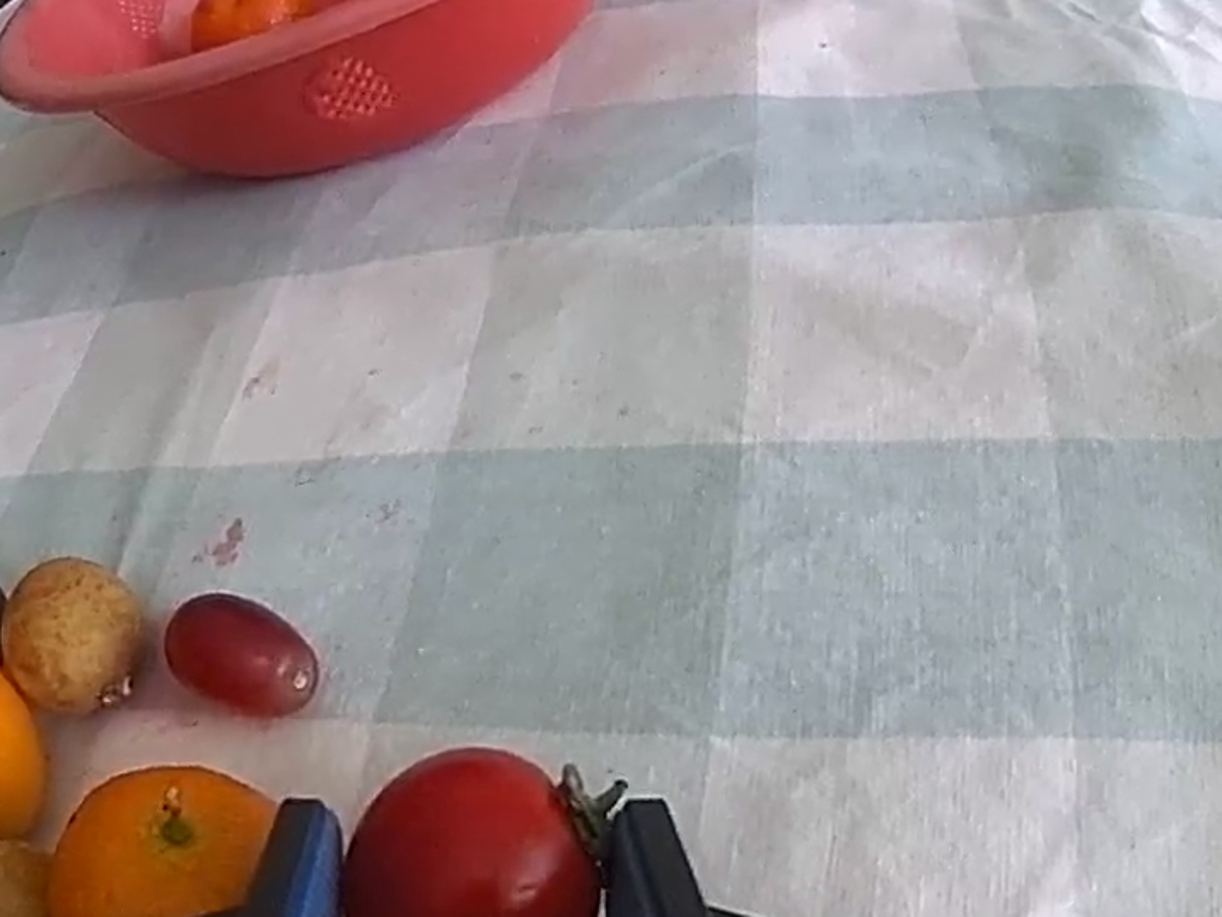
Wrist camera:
If this photo were rotated 180 degrees, which side would the red grape at [239, 651] be on, right or left?
right
If the image were flipped top to bottom before planning, on which side, right or left, would the red grape at [239, 651] appear?
left
